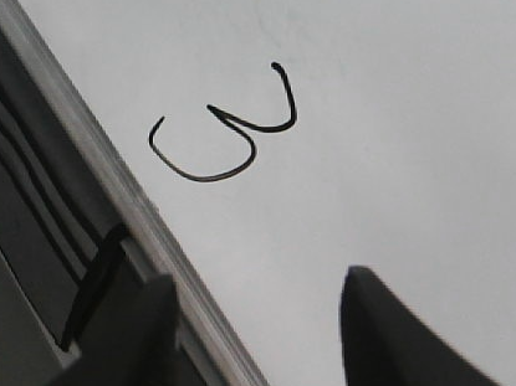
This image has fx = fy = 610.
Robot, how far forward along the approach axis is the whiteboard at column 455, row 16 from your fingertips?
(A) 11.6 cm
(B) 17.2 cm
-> (B) 17.2 cm
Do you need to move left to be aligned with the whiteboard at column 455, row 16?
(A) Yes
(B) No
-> (B) No
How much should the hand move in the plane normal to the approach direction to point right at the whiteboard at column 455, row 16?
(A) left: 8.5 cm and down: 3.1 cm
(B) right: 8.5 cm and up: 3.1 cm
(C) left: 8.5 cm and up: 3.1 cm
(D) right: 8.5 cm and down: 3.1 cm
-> (B) right: 8.5 cm and up: 3.1 cm
